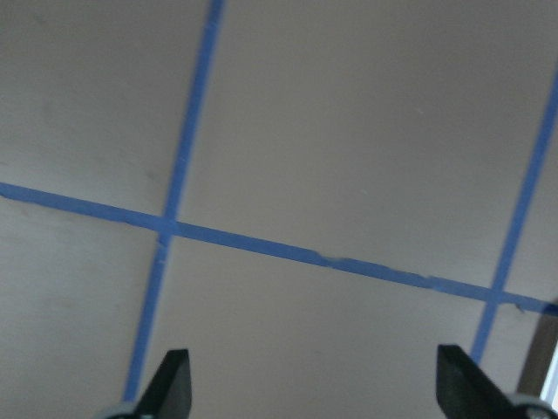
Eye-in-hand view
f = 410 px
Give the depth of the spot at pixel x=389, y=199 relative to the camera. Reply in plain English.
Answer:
Approximately 28.3 centimetres.
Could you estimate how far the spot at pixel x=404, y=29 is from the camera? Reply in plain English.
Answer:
About 26.8 centimetres from the camera.
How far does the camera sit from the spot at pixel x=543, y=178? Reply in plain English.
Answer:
It's roughly 28.4 centimetres from the lens.
